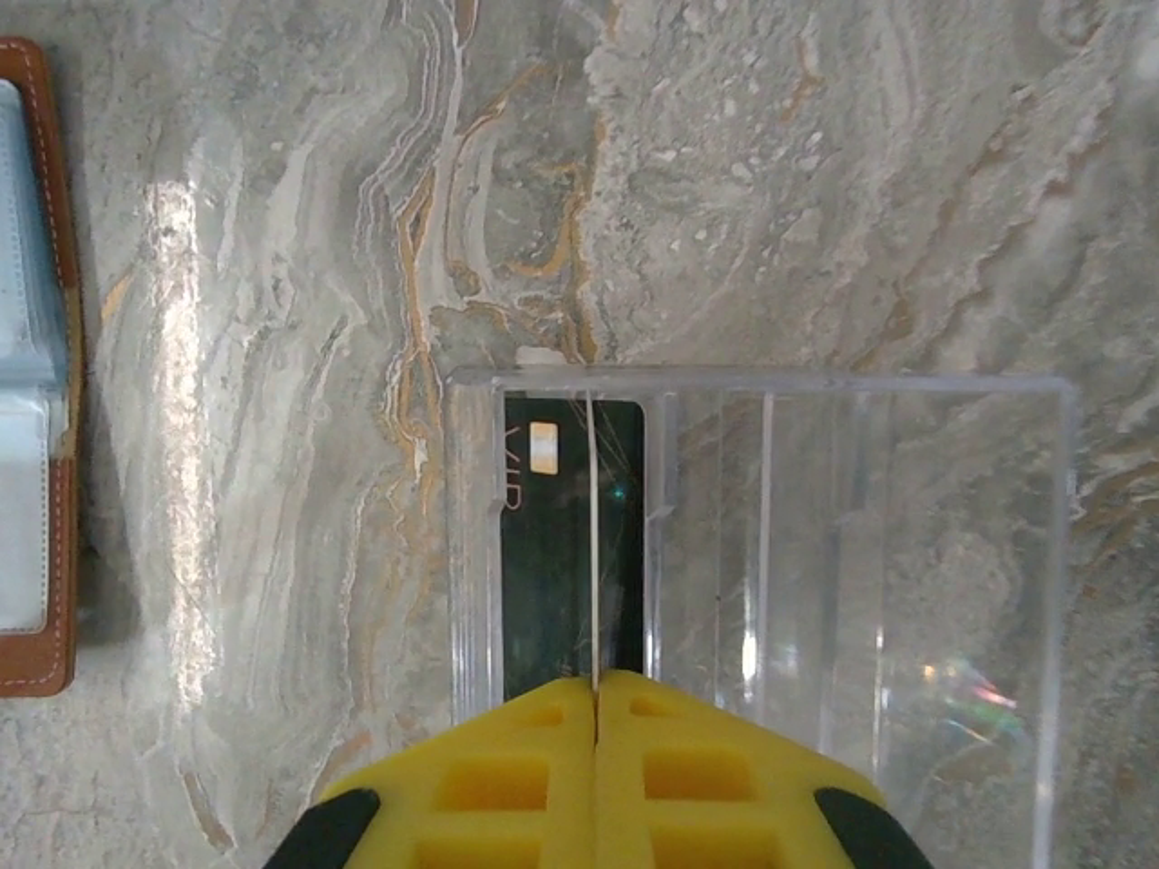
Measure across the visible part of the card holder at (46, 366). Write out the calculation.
Physical size ≈ 15.6 cm
Edge pixels: (41, 53), (41, 696)
Size in pixels = 696 - 53 = 643 px
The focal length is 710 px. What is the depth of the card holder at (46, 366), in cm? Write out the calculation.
Distance from the camera = focal length · physical size / size in pixels = 710 · 15.6 / 643 = 17.2 cm
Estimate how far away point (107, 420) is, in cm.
18.1
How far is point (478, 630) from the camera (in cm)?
18.6
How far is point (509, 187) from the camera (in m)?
0.175
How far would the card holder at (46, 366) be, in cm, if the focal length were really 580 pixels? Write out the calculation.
Distance from the camera = focal length · physical size / size in pixels = 580 · 15.6 / 643 = 14.1 cm
